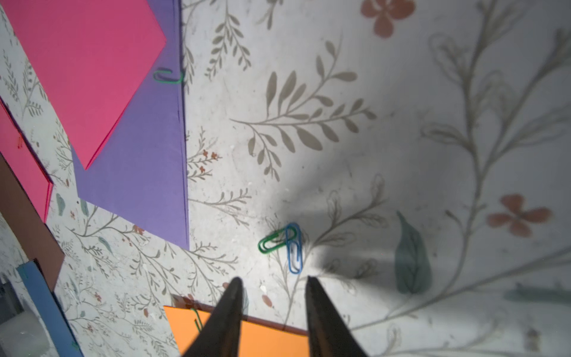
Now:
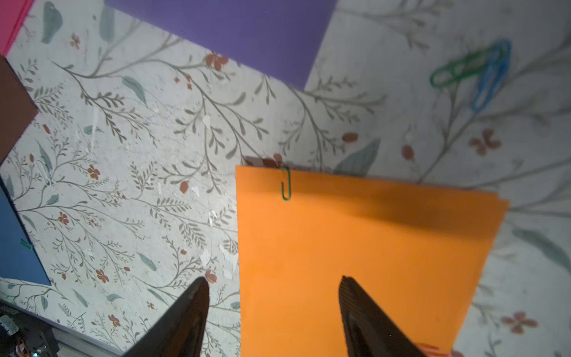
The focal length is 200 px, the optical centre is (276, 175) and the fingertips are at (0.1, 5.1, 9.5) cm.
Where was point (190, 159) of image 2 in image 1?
[144, 293]
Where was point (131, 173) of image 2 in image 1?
[116, 300]
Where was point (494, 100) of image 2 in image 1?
[306, 264]
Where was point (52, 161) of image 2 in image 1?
[77, 288]
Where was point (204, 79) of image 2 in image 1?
[136, 240]
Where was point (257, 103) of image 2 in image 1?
[168, 257]
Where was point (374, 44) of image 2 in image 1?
[217, 221]
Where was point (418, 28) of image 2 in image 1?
[238, 212]
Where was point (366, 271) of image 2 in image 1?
out of view
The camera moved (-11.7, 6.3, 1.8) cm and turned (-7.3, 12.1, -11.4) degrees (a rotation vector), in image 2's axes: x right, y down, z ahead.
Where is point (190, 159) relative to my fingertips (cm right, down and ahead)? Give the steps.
In image 1: (144, 293)
Lens distortion: small
Corrected for the turn = (144, 293) rotated by (7.3, -12.1, 11.4) degrees = (61, 244)
Parallax in x = 61 - 190 = -129 px
Pixels from centre = 61 - 276 = -215 px
Depth = (focal length · move right - pixels from centre · move ahead) / parallax = (200 · (-11.7) - (-215) · 1.8) / (-129) = (-2340 - (-387)) / (-129) = -1953 / (-129) = 15.1 cm
Right of the camera = (x - centre x) · depth / focal length = (190 - 276) · 15.1 / 200 = -6.5 cm
Down from the camera = (y - centre y) · depth / focal length = (159 - 175) · 15.1 / 200 = -1.2 cm
Offset = (right, down, depth) - fingertips = (-6.5, -1.2, 15.1) - (0.1, 5.1, 9.5) = (-6.6, -6.3, 5.6) cm
Between the fingers? no
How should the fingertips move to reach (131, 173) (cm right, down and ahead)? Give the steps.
In image 1: (116, 300)
Lens distortion: small
Corrected for the turn = (116, 300) rotated by (7.3, -12.1, 11.4) degrees = (22, 249)
Parallax in x = 22 - 131 = -109 px
Pixels from centre = 22 - 276 = -254 px
Depth = (focal length · move right - pixels from centre · move ahead) / parallax = (200 · (-11.7) - (-254) · 1.8) / (-109) = (-2340 - (-457.2)) / (-109) = -1882.8 / (-109) = 17.3 cm
Right of the camera = (x - centre x) · depth / focal length = (131 - 276) · 17.3 / 200 = -12.5 cm
Down from the camera = (y - centre y) · depth / focal length = (173 - 175) · 17.3 / 200 = -0.2 cm
Offset = (right, down, depth) - fingertips = (-12.5, -0.2, 17.3) - (0.1, 5.1, 9.5) = (-12.6, -5.3, 7.8) cm
Between the fingers? no
